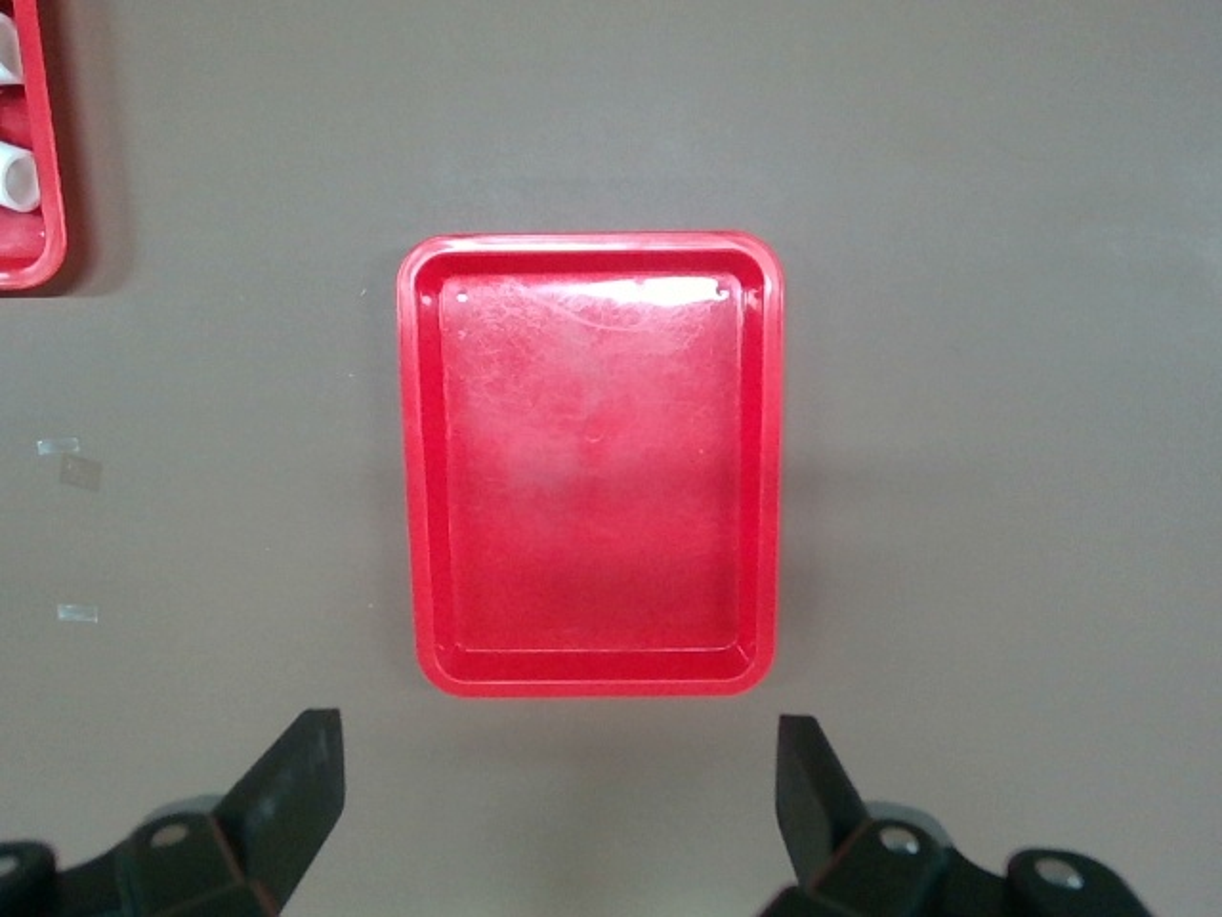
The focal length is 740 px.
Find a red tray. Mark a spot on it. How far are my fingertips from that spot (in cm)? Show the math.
Where the fingertips would meet: pixel (567, 730), depth ≈ 16.4 cm
Red tray: pixel (587, 459), depth ≈ 54.8 cm
Forward = object depth − fingertip depth = 54.8 − 16.4 = 38.4 cm
Right of the fingertips ≈ -1.0 cm
Down from the fingertips ≈ -6.1 cm
Total distance = √(forward² + right² + down²) = √(38.4² + (-1.0)² + (-6.1)²) = 38.9 cm
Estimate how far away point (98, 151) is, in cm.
51.9
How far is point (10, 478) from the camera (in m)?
0.556
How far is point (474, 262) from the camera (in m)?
0.514
